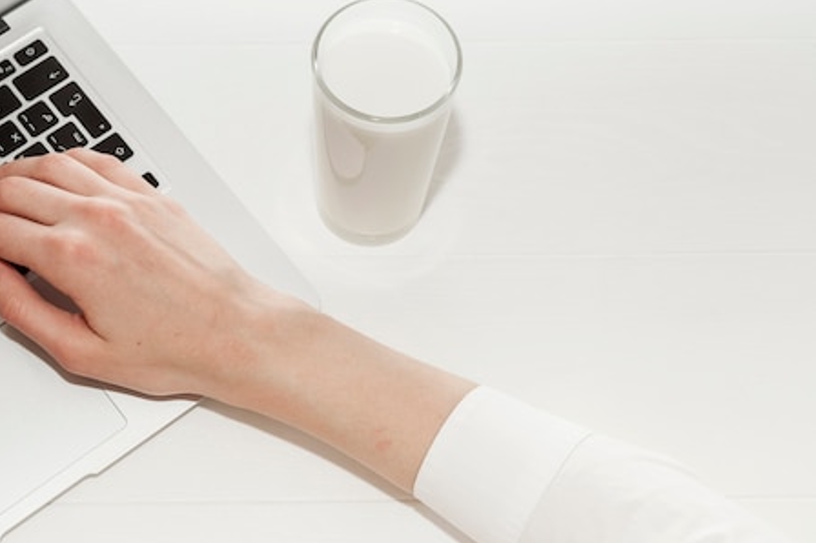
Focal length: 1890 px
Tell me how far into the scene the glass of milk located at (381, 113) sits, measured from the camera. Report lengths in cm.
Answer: 83.6 cm
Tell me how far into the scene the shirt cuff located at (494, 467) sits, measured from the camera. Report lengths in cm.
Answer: 81.8 cm
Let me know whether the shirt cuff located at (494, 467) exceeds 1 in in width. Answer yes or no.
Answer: yes
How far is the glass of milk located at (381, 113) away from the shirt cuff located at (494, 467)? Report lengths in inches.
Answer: 6.4 in
